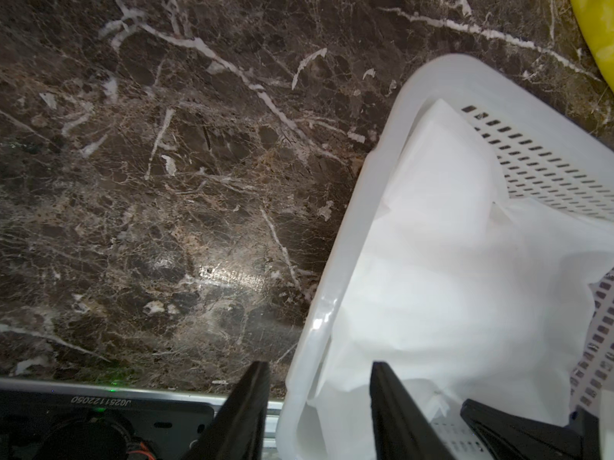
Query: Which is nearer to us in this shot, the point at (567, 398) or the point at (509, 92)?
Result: The point at (509, 92).
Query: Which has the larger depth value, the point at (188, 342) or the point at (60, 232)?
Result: The point at (188, 342).
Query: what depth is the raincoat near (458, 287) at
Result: 10.2 in.
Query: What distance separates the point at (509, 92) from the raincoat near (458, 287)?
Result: 7.3 in.
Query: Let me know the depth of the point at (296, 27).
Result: 8.2 in.
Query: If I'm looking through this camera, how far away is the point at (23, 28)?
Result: 7.0 in.
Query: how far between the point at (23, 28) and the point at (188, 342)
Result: 9.7 in.
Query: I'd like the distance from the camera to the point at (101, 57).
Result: 7.5 in.
